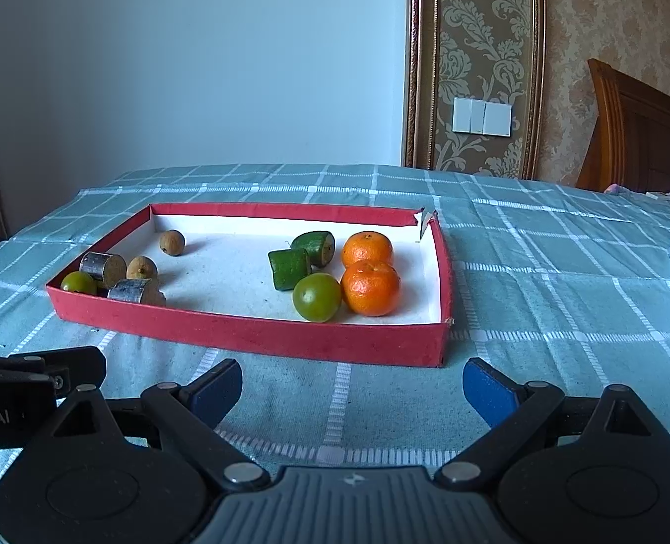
- Estimate the distance from the camera to the teal checked tablecloth at [555, 301]. Give it in meters. Number only.
= 0.283
- What's the z-distance of the green citrus at [316, 297] from the camera? Give it in meters. Number only.
= 0.251
- the spot at [153, 186] vs the spot at [119, 347], which is further away
= spot at [153, 186]
- What's the range from the camera to the shallow red tray at [257, 335]? Give it in meters. Number only.
= 0.221
- I want the one farther from the camera, the spot at [212, 243] or the spot at [563, 77].
= spot at [563, 77]
- I need to know: is the spot at [140, 20] nearer the camera than the spot at [166, 427] is?
= no
- Please determine how far apart the spot at [119, 347] and the teal checked tablecloth at [555, 301] are. Give it in meters. Number only.
= 0.355
